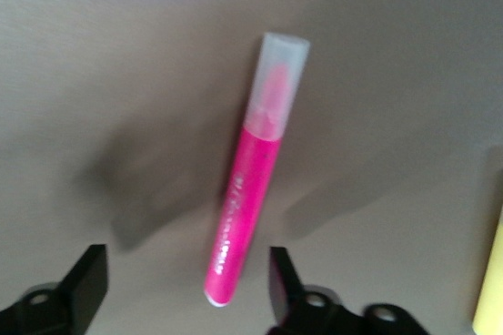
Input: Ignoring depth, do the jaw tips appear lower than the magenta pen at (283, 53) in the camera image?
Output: yes
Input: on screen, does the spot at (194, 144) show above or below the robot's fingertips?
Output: above
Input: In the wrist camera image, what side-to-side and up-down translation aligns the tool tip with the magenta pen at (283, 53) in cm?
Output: 3.5 to the right, 9.2 up
